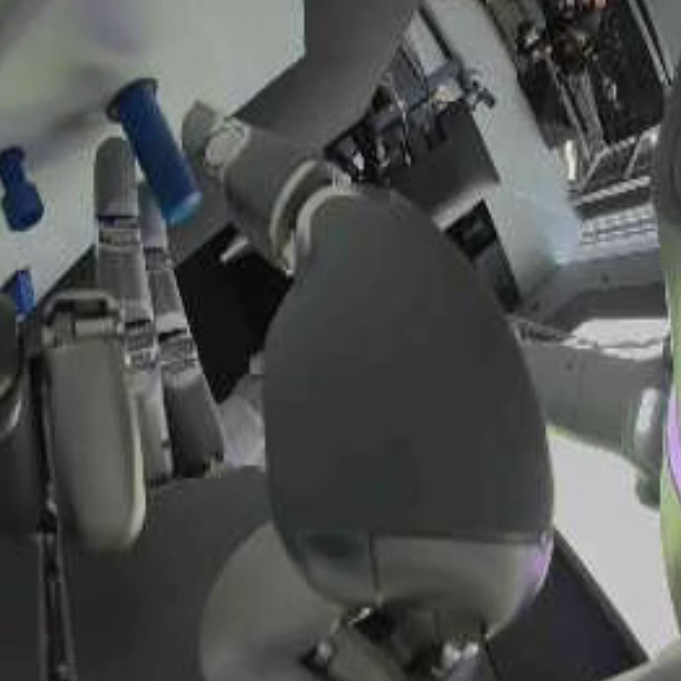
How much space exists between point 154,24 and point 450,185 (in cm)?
152.6

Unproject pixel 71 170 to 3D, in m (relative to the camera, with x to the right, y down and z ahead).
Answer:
(-0.109, -0.055, 0.106)

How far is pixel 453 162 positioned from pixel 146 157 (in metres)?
1.53

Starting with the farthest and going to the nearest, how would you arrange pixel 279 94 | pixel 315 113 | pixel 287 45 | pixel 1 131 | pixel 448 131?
pixel 448 131, pixel 315 113, pixel 279 94, pixel 287 45, pixel 1 131

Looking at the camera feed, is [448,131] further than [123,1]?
Yes

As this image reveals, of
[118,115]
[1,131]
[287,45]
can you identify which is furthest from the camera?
[287,45]

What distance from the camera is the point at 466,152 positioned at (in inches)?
55.35

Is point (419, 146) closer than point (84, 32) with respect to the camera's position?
No

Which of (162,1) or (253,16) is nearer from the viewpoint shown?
(162,1)

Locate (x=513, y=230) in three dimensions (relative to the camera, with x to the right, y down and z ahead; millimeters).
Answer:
(1561, -706, 2929)

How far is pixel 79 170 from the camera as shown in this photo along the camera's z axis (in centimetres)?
11.2

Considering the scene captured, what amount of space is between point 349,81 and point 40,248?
1.052 feet

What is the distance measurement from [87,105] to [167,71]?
0.124ft

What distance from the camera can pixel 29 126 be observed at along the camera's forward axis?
6.8 cm

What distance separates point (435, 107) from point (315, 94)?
132.2cm

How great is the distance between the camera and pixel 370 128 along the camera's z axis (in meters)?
0.69

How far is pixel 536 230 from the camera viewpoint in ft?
9.71

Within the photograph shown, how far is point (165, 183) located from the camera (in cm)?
10.1

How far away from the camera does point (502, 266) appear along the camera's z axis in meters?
3.07

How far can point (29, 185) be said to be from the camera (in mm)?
73

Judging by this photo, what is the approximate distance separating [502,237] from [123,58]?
3.29 m

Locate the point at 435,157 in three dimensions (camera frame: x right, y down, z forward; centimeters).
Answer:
(43.2, -60.1, 141.4)

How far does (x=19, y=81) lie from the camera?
5.3cm
